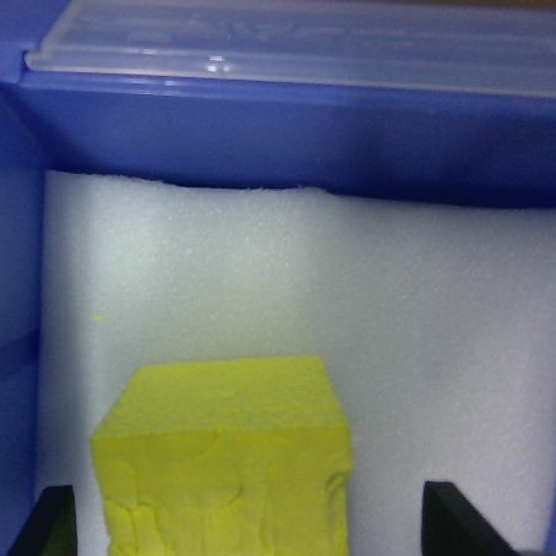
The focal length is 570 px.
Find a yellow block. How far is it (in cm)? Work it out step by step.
Position in the image: (222, 478)
Opposite edges: (94, 472), (352, 472)
Span in the image = 352 − 94 = 258 px
Real span ≈ 5.9 cm
Depth = focal length × real span ÷ span in the image = 570 × 5.9 ÷ 258 = 13.0 cm
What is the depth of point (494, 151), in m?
0.159
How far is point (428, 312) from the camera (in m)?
0.176
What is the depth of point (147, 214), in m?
0.181
